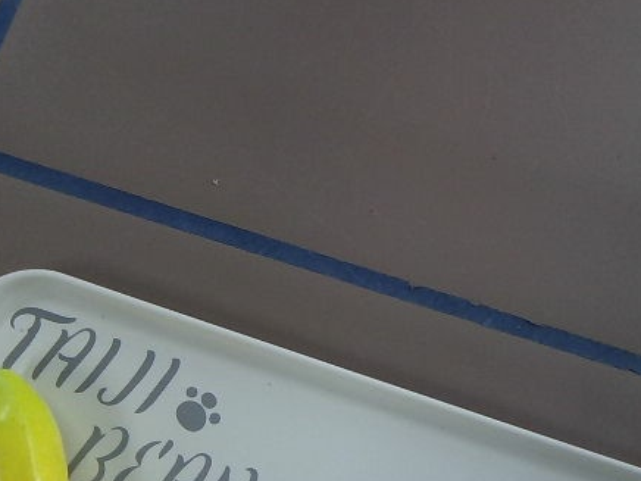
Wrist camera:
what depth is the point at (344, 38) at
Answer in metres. approximately 0.36 m
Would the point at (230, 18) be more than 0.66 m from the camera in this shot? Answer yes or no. no
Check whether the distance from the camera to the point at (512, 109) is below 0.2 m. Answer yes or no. no
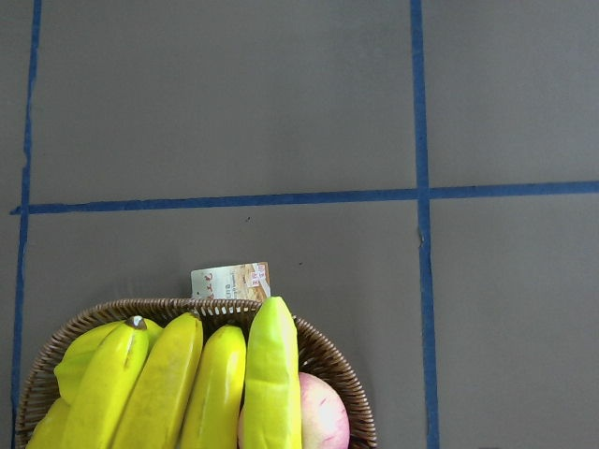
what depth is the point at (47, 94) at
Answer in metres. approximately 0.46 m
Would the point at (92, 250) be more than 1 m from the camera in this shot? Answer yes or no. no
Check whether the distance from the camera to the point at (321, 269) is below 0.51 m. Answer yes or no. yes
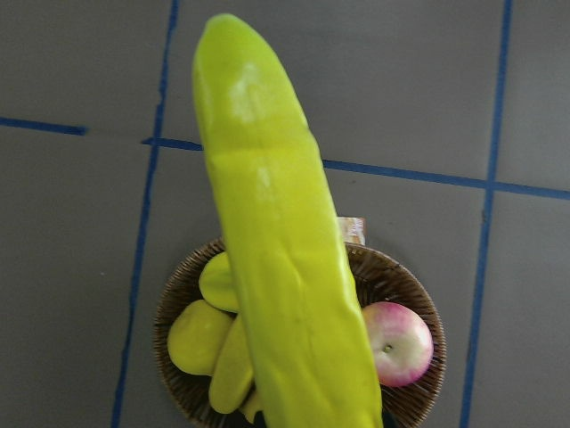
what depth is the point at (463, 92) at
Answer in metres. approximately 0.49 m
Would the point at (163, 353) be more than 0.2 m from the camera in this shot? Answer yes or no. yes
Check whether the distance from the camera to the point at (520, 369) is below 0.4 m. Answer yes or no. no
